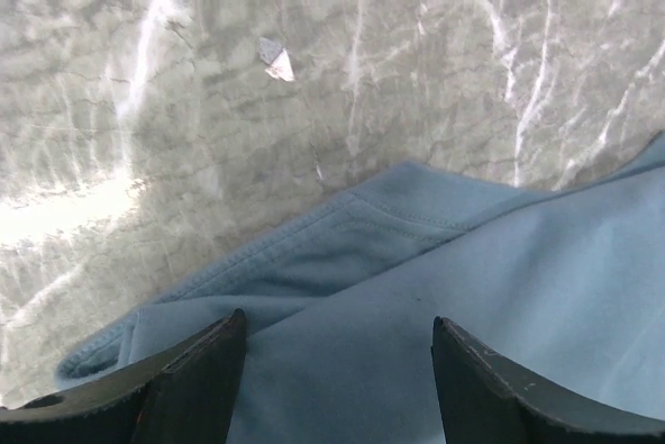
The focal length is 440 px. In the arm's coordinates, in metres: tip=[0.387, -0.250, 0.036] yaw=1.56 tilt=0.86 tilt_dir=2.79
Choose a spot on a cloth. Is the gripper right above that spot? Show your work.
Cloth: at (586, 283)
Where the gripper would land: (319, 314)
Offset right in the picture: about 0.121 m
Offset up in the picture: about 0.009 m
Picture right, in the arm's axes = (cos(yaw), sin(yaw)) = (cos(1.56), sin(1.56)) = (0.011, 1.000)
Picture up, in the arm's axes = (-sin(yaw), cos(yaw)) = (-1.000, 0.011)
Move = offset right * picture right + offset up * picture up = 0.121 * (0.011, 1.000) + 0.009 * (-1.000, 0.011) = (-0.008, 0.121) m
Goal = tip + move = (0.387, -0.250) + (-0.008, 0.121) = (0.379, -0.129) m
Distance to move = sqrt((-0.008)^2 + 0.121^2) = 0.121 m
Lined up (within 0.02 m)? 0.121 >= 0.02, so no
